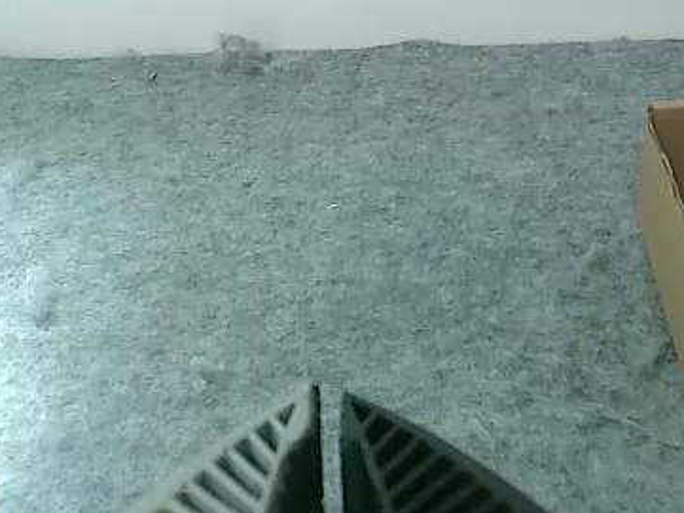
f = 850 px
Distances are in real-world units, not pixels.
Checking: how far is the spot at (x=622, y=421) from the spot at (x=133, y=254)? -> 21.1 centimeters
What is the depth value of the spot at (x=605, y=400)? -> 26.8 centimeters
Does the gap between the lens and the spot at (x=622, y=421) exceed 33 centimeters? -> No
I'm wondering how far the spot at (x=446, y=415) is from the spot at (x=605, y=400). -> 5.1 centimeters
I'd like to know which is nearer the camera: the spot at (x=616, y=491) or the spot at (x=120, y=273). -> The spot at (x=616, y=491)
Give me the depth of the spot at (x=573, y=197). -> 34.6 centimeters
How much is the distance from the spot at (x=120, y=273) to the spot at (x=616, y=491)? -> 21.4 centimeters
